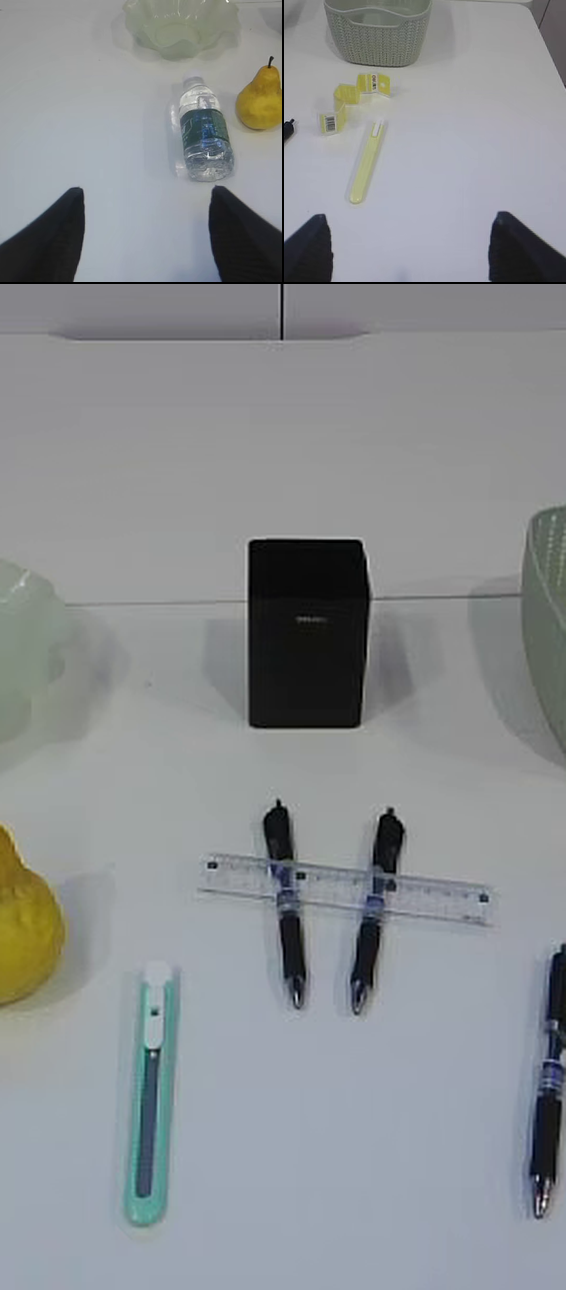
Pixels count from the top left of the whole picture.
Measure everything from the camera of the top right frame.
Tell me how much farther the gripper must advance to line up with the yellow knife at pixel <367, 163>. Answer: approx. 26.7 cm
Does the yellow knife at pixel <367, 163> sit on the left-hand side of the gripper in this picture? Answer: yes
